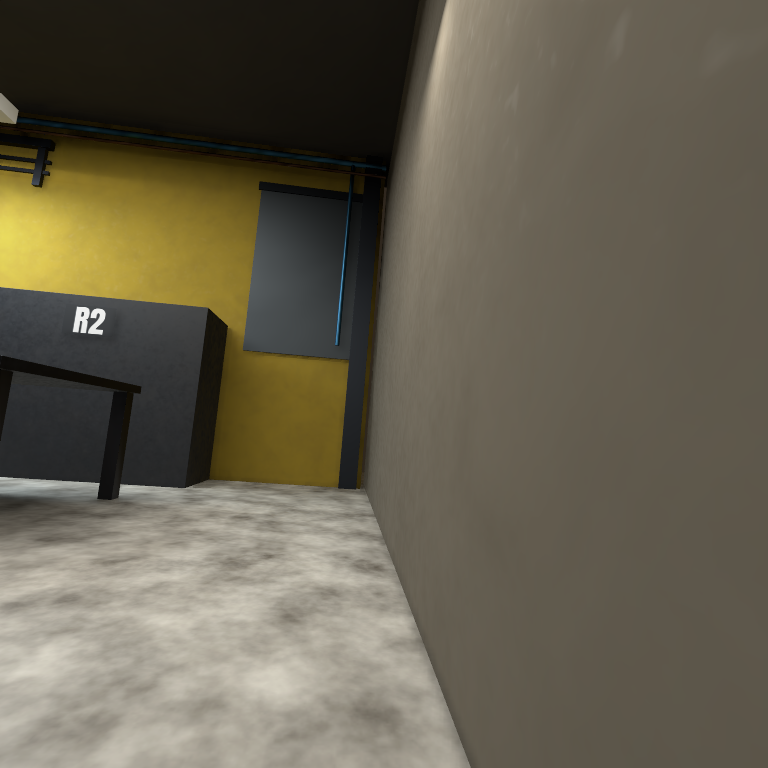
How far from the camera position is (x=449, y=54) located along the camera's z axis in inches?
66.75

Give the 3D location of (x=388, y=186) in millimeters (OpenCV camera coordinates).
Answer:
(55, -2433, 5100)

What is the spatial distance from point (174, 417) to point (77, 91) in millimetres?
3679

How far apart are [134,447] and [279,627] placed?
10.450ft

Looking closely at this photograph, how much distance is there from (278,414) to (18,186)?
12.758ft

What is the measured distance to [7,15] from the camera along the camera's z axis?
3.588 m

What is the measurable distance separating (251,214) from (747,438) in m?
5.334

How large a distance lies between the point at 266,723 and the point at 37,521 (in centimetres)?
222.5

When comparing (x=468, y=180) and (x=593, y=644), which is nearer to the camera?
(x=593, y=644)

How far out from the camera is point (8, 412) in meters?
3.737

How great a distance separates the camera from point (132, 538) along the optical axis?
2.137m

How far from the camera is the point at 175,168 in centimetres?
485.6

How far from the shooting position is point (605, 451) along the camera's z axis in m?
0.477

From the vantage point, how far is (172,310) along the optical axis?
3.982 metres

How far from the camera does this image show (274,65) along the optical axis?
388.6 centimetres

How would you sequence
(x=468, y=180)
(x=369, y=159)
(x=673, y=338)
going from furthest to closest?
(x=369, y=159) > (x=468, y=180) > (x=673, y=338)

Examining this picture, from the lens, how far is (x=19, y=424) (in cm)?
373.5

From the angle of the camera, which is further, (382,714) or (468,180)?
(468,180)

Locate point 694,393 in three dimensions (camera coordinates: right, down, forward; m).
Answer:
(0.271, 0.008, 0.362)

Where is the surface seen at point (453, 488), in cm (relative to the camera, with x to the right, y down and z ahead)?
(18.3, 27.5, 109.0)

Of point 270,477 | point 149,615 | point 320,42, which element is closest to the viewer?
point 149,615

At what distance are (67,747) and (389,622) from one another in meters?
0.882
